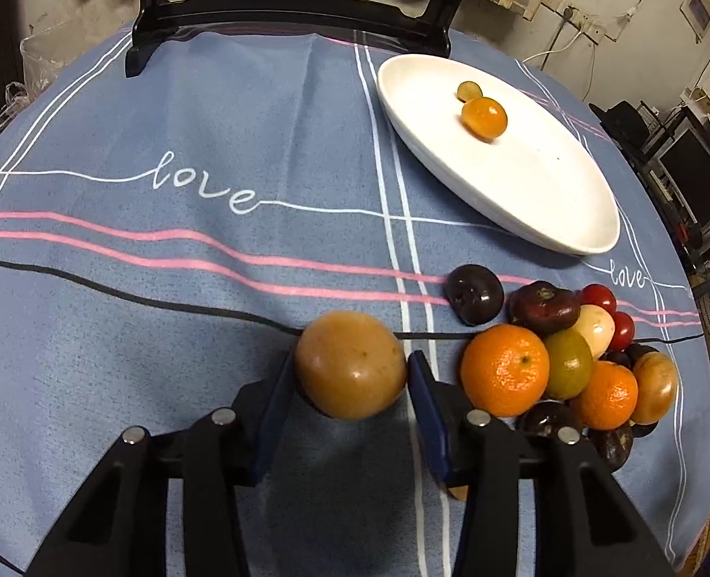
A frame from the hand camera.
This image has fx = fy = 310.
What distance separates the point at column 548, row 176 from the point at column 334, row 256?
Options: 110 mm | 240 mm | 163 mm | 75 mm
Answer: 240 mm
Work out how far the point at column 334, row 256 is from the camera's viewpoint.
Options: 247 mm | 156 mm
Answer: 156 mm
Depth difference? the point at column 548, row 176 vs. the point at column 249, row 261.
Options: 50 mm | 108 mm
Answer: 108 mm
